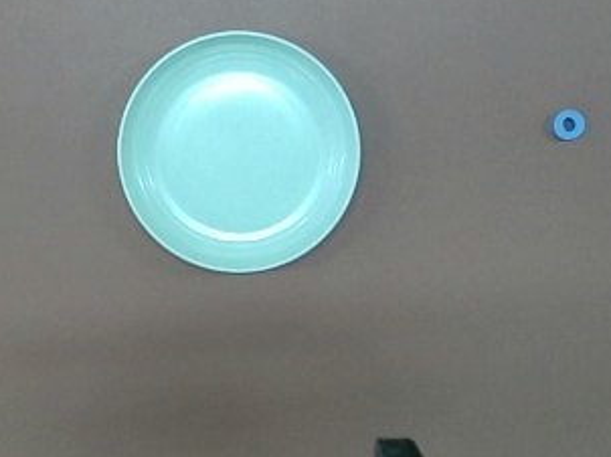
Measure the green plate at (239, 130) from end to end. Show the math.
Physical size ≈ 19.6 cm
Opposite edges: (118, 151), (359, 151)
Size in pixels = 359 − 118 = 241 px
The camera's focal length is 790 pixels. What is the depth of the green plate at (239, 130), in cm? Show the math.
Distance = focal length × physical size ÷ size in pixels = 790 × 19.6 ÷ 241 = 64.2 cm
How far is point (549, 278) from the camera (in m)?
0.653
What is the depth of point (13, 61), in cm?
67.2
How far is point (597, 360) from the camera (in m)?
0.655
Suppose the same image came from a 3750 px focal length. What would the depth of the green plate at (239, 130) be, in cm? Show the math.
Distance = focal length × physical size ÷ size in pixels = 3750 × 19.6 ÷ 241 = 305.0 cm
